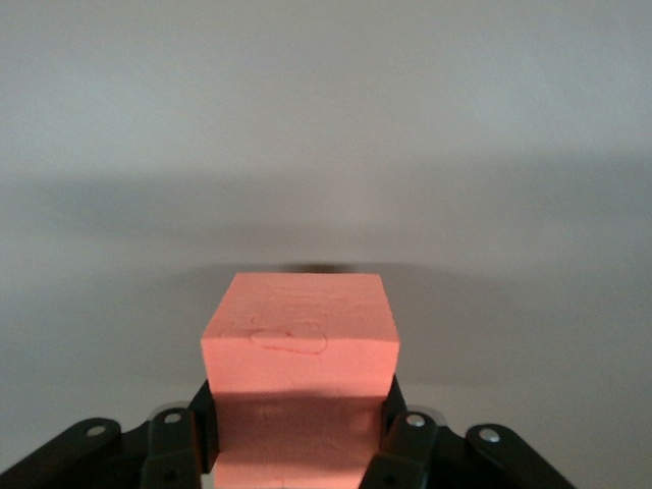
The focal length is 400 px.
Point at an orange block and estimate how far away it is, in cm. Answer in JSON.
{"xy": [300, 346], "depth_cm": 12.5}
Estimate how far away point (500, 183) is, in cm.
18.9
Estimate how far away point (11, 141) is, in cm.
20.2
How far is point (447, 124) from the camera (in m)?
0.185
